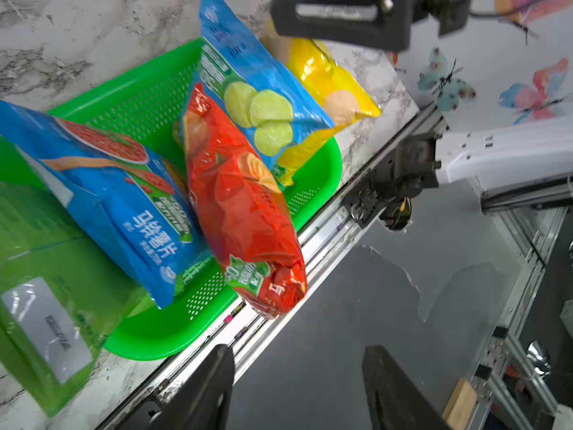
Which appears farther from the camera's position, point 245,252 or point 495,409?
point 495,409

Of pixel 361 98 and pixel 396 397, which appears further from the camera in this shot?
pixel 361 98

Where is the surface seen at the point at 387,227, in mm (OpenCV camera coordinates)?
(215, 25, 501)

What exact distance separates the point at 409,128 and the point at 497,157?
295mm

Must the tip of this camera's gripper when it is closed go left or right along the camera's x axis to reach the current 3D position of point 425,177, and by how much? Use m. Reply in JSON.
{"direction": "right", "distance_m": 0.211}

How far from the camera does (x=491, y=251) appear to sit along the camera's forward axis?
1.988 feet

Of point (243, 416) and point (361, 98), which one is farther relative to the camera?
point (243, 416)

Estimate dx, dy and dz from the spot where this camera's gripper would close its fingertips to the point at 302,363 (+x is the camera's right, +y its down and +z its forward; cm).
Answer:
(2.3, 18.1, 30.4)

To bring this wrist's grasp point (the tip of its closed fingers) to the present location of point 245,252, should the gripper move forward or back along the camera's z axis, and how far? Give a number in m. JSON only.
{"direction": "forward", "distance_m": 0.089}

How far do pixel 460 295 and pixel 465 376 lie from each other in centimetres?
16.3

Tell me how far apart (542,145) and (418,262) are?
295mm

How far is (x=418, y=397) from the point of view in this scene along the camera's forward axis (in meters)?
0.064

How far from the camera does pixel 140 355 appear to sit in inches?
9.68

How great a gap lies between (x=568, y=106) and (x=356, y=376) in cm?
65.5

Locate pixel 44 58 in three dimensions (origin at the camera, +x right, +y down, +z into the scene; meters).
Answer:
(-0.328, -0.199, 0.348)

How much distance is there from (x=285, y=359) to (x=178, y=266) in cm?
28.6

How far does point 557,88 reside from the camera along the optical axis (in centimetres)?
45.9

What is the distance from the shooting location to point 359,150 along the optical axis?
511mm

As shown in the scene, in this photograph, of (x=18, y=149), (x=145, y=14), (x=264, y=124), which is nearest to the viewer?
(x=18, y=149)

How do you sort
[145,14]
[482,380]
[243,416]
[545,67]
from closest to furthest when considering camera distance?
[243,416] < [145,14] < [545,67] < [482,380]

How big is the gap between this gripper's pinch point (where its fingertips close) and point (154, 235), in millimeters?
138

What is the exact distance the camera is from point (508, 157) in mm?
304

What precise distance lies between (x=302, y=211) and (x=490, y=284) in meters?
0.580

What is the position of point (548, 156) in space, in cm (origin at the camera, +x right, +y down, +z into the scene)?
(32.5, -6.8, 28.3)

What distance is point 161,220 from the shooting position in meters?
0.190

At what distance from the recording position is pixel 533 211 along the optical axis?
0.701m

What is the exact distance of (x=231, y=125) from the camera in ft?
0.725
